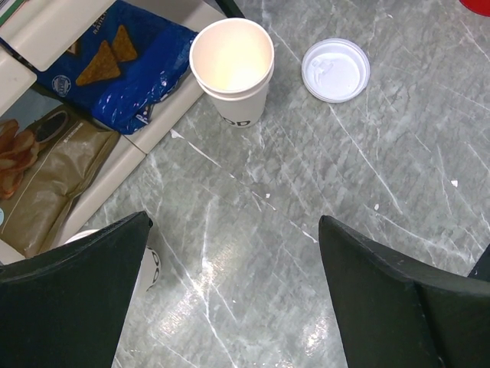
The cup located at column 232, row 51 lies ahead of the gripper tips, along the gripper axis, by 23.4 centimetres.
